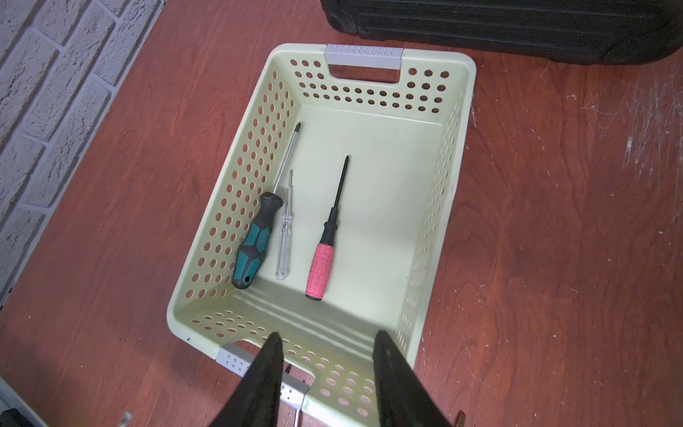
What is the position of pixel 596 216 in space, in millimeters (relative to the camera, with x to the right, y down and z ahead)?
(252, 5, 228)

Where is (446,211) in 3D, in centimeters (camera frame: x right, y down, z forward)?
(8.7, 0.0, 18.1)

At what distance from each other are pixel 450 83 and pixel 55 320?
596mm

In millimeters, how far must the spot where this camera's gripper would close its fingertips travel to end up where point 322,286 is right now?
159

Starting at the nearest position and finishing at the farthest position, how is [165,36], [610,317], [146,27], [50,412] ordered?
[610,317] < [50,412] < [165,36] < [146,27]

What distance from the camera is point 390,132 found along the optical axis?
295 mm

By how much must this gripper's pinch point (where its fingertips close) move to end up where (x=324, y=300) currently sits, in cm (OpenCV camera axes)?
(-1.0, 4.1, 16.8)

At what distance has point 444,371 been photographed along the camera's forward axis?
0.225m

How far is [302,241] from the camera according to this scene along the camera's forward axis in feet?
0.939

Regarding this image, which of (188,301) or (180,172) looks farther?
(180,172)

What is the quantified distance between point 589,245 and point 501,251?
74 mm

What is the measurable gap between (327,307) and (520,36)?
343 millimetres

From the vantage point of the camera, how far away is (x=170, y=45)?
455 mm

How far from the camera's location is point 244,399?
63 mm

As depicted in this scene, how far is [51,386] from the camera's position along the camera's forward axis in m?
0.324

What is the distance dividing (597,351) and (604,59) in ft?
0.866

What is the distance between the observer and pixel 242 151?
26.1 centimetres

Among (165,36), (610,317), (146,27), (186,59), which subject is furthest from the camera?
(146,27)

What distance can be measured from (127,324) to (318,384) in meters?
0.296

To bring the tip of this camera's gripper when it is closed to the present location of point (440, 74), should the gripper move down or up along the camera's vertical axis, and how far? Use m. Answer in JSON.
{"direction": "up", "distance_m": 0.172}

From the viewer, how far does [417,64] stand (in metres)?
0.225

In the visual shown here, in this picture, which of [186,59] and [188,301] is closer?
[188,301]

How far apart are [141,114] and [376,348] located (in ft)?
1.757

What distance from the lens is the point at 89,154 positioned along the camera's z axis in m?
0.433

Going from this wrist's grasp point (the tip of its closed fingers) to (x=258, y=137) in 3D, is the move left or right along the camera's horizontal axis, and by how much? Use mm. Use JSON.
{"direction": "left", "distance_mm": 87}

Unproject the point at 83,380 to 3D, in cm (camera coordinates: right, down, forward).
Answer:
(-32.9, 20.9, 31.5)

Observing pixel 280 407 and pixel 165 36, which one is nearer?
pixel 280 407
